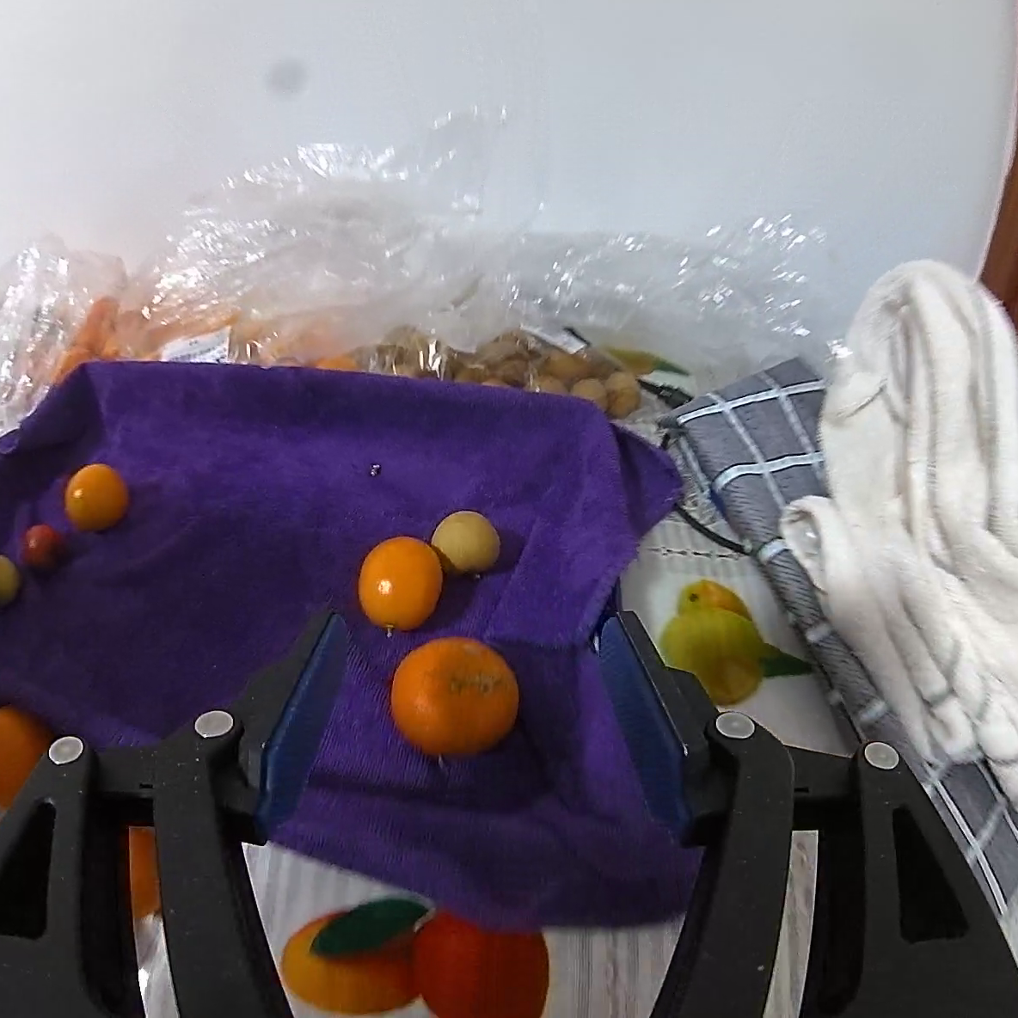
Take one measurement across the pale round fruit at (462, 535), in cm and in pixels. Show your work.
True size ≈ 2.6 cm
Opposite edges: (450, 514), (484, 571)
Size in pixels = √((484 − 450)² + (571 − 514)²) = 66 px
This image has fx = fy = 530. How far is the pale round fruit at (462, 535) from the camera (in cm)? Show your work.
Distance = focal length × true size ÷ size in pixels = 530 × 2.6 ÷ 66 = 20.9 cm
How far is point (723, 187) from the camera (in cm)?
29.2
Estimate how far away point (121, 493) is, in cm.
22.1
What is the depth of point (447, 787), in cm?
15.5
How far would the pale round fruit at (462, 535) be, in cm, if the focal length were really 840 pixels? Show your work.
Distance = focal length × true size ÷ size in pixels = 840 × 2.6 ÷ 66 = 33.1 cm
